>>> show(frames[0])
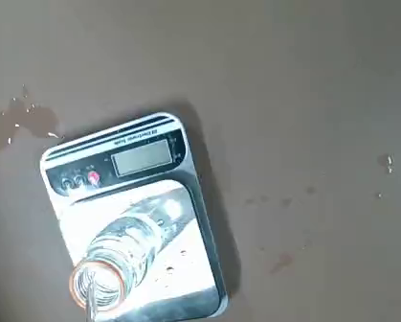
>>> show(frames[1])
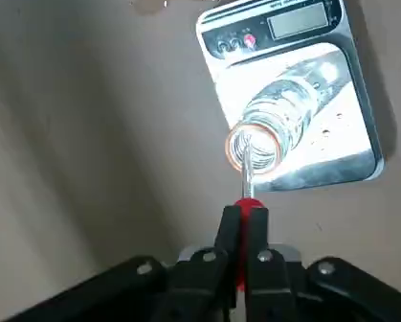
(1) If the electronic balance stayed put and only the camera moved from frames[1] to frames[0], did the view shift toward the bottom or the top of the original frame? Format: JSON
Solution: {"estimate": "the top"}
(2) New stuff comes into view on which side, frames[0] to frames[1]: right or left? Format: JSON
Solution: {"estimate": "left"}
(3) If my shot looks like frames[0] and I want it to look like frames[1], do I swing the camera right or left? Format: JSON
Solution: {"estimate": "left"}
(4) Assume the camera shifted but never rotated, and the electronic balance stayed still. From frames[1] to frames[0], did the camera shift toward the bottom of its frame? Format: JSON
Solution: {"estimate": "no"}
